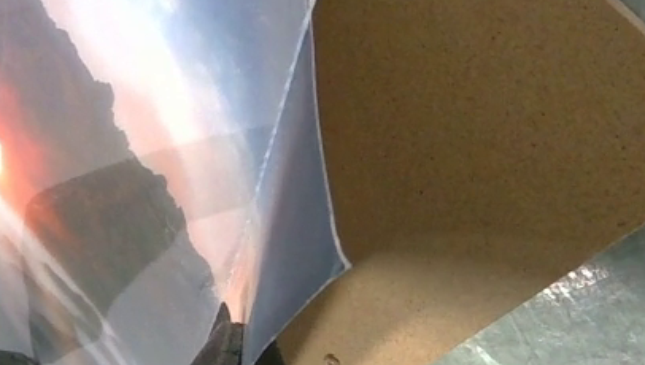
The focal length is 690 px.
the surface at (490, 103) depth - 4.7 in.
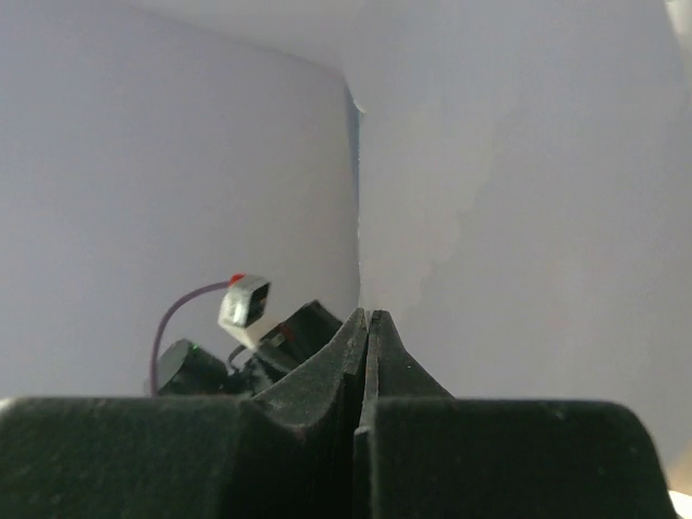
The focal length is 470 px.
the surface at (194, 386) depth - 18.1 in.
